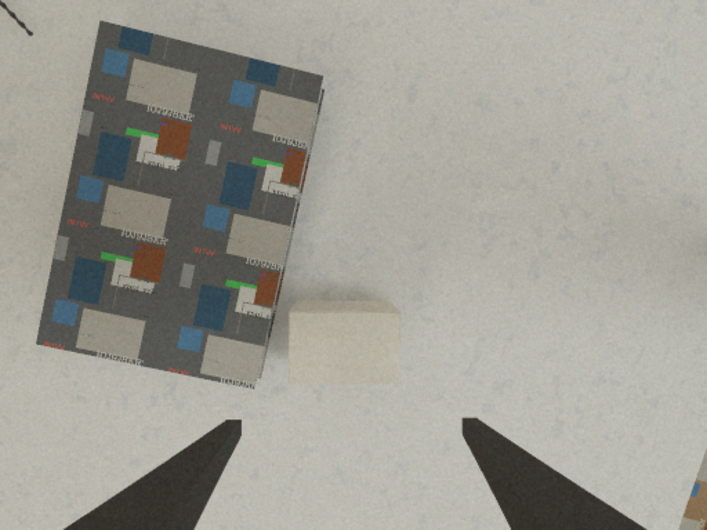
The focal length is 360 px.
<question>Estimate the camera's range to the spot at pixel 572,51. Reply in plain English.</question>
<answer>Roughly 245 mm.</answer>
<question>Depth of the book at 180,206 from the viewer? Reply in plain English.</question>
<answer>The book at 180,206 sits about 221 mm away.</answer>
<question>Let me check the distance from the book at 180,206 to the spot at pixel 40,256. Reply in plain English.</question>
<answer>Estimated: 105 mm.</answer>
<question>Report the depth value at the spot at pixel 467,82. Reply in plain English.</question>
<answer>Maybe 243 mm.</answer>
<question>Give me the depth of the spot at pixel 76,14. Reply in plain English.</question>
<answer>232 mm, roughly.</answer>
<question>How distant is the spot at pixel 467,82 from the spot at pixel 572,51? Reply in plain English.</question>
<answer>I get 74 mm.</answer>
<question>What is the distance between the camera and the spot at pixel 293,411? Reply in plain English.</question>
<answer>Somewhere near 249 mm.</answer>
